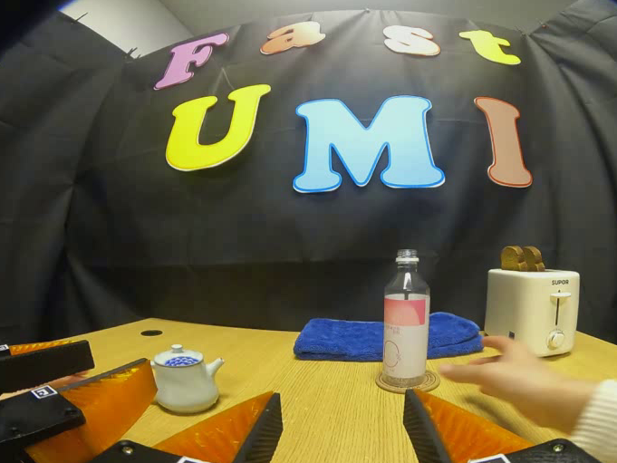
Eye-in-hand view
Range to the surface at x=147, y=225?
About 726 millimeters from the camera.

Looking at this photo, what's the depth of the surface at x=141, y=246?
It's about 713 millimeters away.

Please report the distance between the lens and the surface at x=242, y=332.
631 millimeters, roughly.

